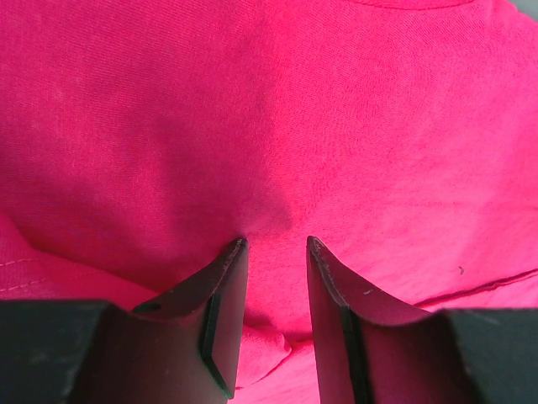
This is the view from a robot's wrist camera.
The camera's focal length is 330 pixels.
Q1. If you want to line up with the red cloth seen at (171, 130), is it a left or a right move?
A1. Left.

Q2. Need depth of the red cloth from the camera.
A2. About 10.9 cm.

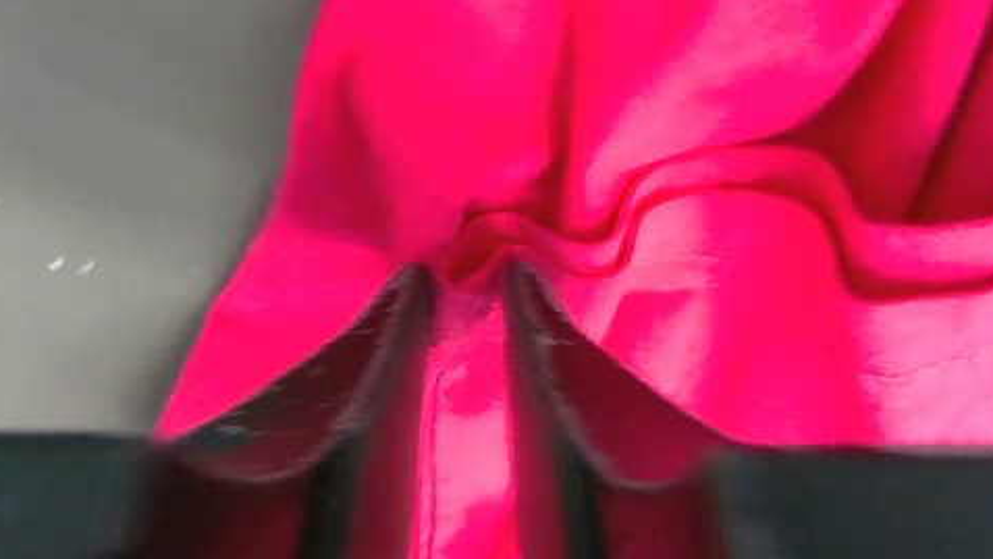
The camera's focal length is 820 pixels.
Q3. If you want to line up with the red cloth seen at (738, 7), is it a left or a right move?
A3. Right.

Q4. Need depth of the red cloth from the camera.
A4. About 12.3 cm.

